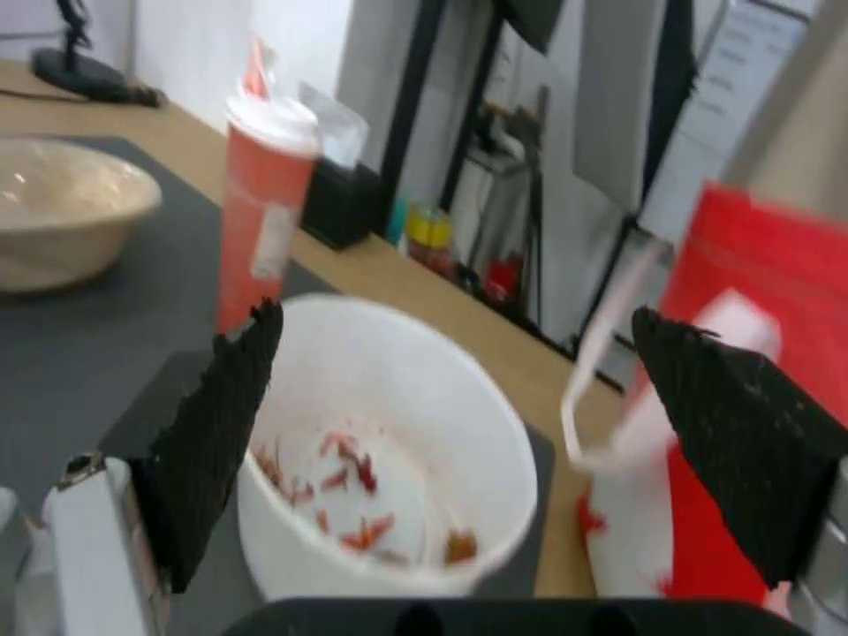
**I'm wondering whether the white lid at <281, 124> is less wide than 2 cm.**
no

**how long is the white lid at <281, 124>
Answer in a sentence.**
From one end to the other, the white lid at <281, 124> is roughly 7.4 cm.

**Tell me which of the takeout bag at <760, 270> and the beige shallow bowl at <71, 200> sits nearer to the lens. Answer in a sentence.**
Of the two, the takeout bag at <760, 270> and the beige shallow bowl at <71, 200>, the one nearest the camera is the takeout bag.

**Checking: how far is the white lid at <281, 124> from my camera right now? Answer in a sentence.**
Looking through the camera, the white lid at <281, 124> is about 36.1 cm away.

